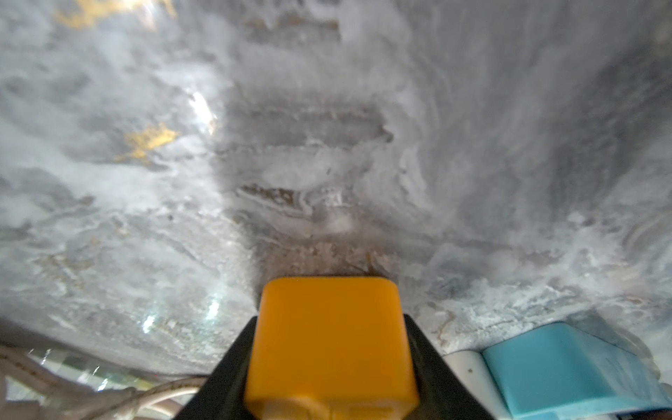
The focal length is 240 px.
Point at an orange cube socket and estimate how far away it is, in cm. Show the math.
Position in the image: (332, 363)
Opposite edges: (252, 348), (409, 348)
Size in the image = 409 − 252 = 157 px
True size ≈ 4.7 cm
Distance from the camera = focal length × true size ÷ size in the image = 240 × 4.7 ÷ 157 = 7.2 cm
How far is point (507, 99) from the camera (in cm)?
4.8
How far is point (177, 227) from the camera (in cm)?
6.3
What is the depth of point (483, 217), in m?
0.070
